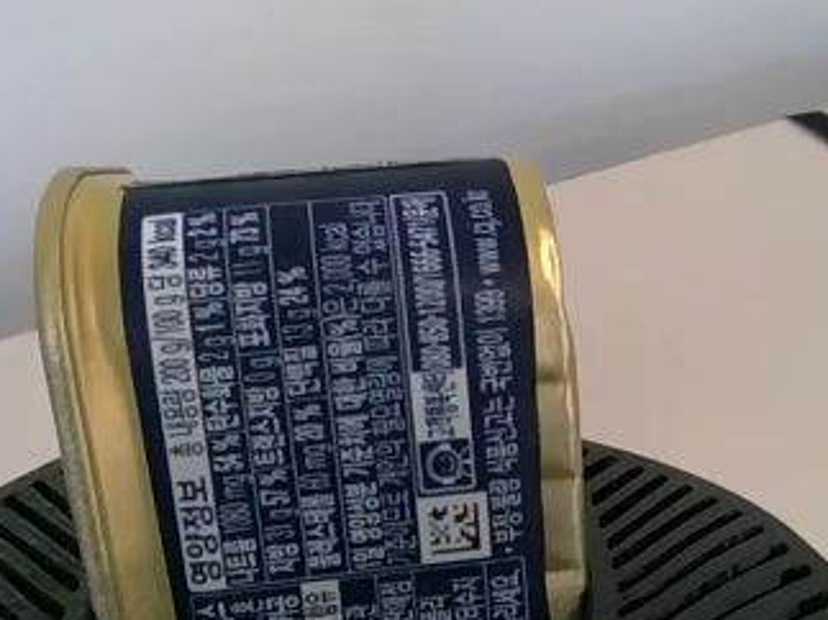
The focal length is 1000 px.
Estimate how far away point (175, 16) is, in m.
0.349
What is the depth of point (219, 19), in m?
0.358
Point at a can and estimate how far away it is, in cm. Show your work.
Pixel: (349, 580)
Edge pixels: (93, 594), (583, 513)
Size in the image = √((583 - 93)² + (594 - 513)²) = 497 px
Real size ≈ 4.7 cm
Depth = focal length · real size / size in the image = 1000 · 4.7 / 497 = 9.5 cm
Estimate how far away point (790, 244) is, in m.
0.409
